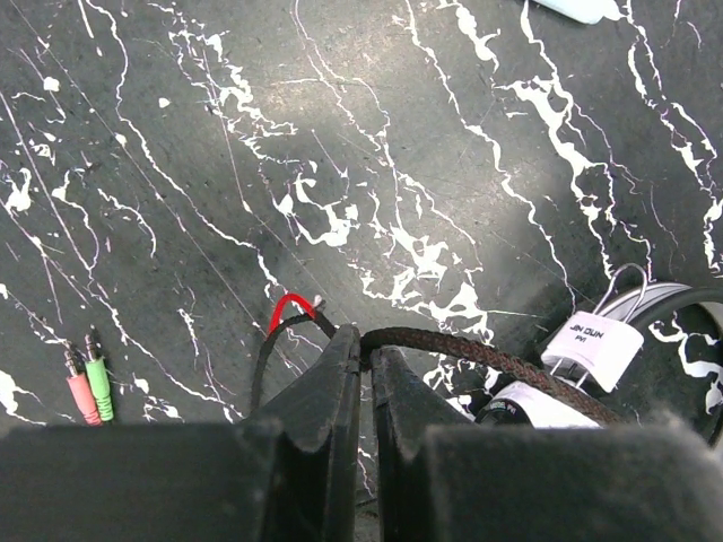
(1) distance camera pixel column 46, row 352
Solution: Approximately 25.4 centimetres
(2) Between pixel column 629, row 283 and pixel column 289, row 169, what's closest to the camera?
Solution: Pixel column 289, row 169
(3) Could you estimate how far pixel column 722, row 239 is from the camera?
Solution: Approximately 29.1 centimetres
(4) Looking at this photo, what's the depth of pixel column 484, row 140?
Solution: Approximately 25.7 centimetres
(5) camera to pixel column 557, row 269 distance pls
Solution: Approximately 28.1 centimetres
(6) How far is pixel column 176, row 300 from where the picture was taken?
Solution: Approximately 25.6 centimetres
(7) Measure pixel column 46, row 352 to pixel column 484, row 140, straight line.
Solution: Approximately 25.3 centimetres
